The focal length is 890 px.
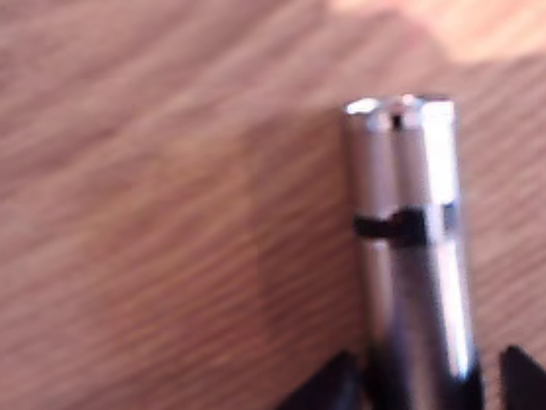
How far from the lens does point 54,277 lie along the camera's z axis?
0.14 m

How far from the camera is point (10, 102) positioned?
13.5cm

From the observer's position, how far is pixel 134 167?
13.7cm

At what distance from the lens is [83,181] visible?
13.7 cm

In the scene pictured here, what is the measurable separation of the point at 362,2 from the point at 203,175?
0.116 ft

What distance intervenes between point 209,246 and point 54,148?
0.03 m

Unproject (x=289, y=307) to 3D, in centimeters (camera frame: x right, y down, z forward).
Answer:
(0.3, 1.6, 14.1)

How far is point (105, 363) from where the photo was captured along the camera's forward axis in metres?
0.14

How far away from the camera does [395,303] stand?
0.392ft

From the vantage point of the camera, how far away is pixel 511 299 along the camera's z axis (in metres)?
0.14

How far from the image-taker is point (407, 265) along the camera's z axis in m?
0.12

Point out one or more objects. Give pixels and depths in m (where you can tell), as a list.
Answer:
- segment ring (403, 226)
- metallic laser pointer (411, 348): 0.120 m

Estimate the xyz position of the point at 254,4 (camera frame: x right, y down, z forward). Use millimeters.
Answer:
(-3, -30, 132)

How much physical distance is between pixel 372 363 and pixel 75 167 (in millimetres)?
52

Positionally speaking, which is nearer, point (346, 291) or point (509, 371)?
point (509, 371)

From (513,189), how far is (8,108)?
0.251ft

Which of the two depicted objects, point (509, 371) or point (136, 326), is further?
point (136, 326)
